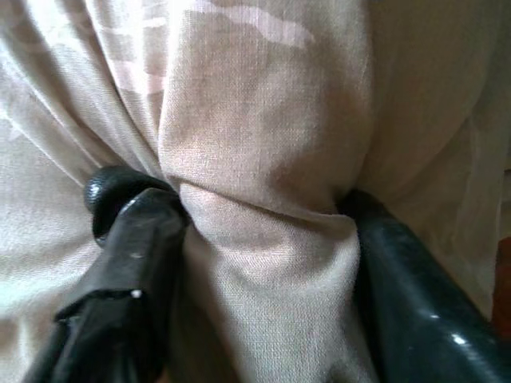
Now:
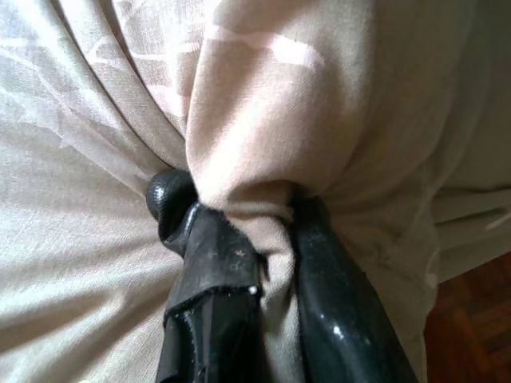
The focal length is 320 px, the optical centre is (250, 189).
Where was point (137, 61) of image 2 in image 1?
moved
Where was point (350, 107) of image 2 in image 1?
moved
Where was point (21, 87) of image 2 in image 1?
out of view
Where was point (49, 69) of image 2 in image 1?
out of view
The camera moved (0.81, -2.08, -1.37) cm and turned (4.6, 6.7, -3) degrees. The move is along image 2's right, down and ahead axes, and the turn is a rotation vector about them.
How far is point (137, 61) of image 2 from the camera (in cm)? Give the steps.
In image 1: it moved, so can't triangulate
Depth by eye ≈ 8.1 cm
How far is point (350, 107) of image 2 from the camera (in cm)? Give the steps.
In image 1: it moved, so can't triangulate
Depth by eye ≈ 6.0 cm
